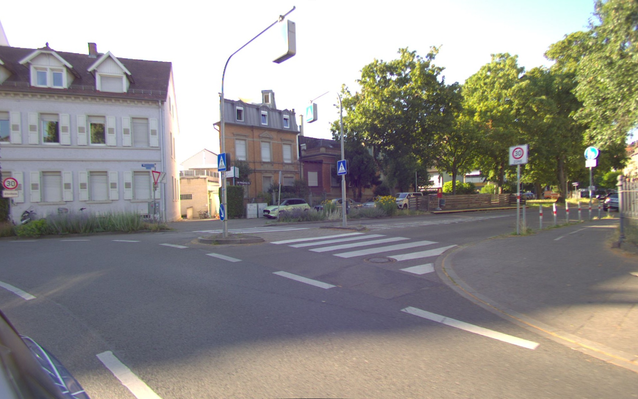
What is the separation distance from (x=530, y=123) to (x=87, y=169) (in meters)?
34.0

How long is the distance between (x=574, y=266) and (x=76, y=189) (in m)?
25.4

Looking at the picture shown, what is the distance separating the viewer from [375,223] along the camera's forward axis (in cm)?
1827

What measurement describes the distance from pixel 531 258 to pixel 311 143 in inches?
1401

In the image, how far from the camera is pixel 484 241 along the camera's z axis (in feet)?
33.4

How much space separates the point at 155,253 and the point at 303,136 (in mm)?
33097

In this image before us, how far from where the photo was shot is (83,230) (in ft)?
51.6

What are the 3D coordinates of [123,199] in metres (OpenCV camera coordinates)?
(-12.89, 0.07, 22.37)

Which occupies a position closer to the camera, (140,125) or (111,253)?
(111,253)

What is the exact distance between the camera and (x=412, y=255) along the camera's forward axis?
27.6 feet

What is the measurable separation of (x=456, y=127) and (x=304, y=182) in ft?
46.2

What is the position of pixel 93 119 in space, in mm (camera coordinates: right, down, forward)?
(-14667, -5073, 22007)

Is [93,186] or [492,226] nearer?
[492,226]

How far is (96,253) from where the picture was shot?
9347 mm

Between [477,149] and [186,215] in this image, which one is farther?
[186,215]

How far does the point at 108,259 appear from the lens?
27.3ft

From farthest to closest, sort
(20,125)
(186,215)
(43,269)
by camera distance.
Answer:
1. (186,215)
2. (20,125)
3. (43,269)

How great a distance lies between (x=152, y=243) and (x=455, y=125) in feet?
66.4

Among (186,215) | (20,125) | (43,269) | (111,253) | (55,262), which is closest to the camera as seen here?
(43,269)

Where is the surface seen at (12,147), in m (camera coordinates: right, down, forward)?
(-18.47, -3.03, 20.33)

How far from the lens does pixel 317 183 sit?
35580 mm

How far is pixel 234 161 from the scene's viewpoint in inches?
1143

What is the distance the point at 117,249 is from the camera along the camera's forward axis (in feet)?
32.9
